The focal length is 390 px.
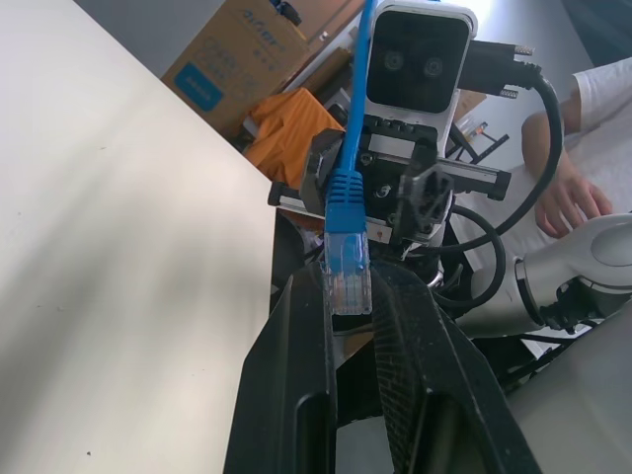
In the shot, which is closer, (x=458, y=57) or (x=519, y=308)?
(x=458, y=57)

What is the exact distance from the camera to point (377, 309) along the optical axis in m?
0.083

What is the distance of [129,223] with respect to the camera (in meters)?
0.309

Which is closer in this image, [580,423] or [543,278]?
[580,423]

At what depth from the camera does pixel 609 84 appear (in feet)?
2.568

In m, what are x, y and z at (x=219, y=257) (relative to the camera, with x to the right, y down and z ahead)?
(-0.093, 0.018, 0.376)

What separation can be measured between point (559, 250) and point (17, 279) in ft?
1.275

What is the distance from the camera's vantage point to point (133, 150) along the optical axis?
37.8cm

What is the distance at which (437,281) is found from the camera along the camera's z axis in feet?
0.889

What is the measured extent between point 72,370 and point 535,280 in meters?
0.347

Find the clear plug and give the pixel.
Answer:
(348,281)

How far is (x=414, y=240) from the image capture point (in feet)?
0.569

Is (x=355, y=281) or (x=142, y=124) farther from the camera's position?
(x=142, y=124)

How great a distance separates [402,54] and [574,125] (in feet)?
2.758

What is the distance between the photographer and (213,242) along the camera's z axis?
0.385 metres

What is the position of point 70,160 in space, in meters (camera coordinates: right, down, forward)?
(-0.192, -0.062, 0.301)

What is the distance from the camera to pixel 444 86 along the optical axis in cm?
16.8

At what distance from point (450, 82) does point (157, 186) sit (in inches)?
11.50
